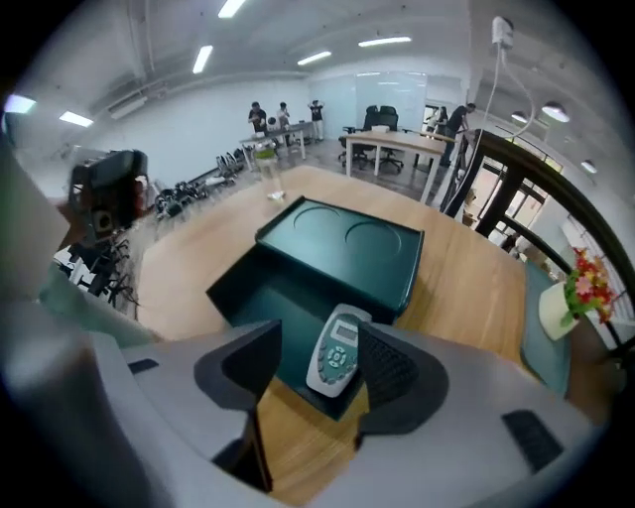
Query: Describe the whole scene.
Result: A gripper reaches over a wooden table toward a dark green box with a handheld device in it that has a small screen and buttons. Red and yellow flowers in a white pot are off to the right. Behind the table is a bright white room with desks, office chairs and several people.
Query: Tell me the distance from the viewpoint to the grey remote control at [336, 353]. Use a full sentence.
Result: The grey remote control at [336, 353] has a depth from the camera of 14.9 cm.
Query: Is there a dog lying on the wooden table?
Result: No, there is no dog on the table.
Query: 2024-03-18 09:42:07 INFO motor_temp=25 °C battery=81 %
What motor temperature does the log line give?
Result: The log line gives a motor temperature of 25 °C.
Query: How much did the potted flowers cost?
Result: Can't tell from the photo.
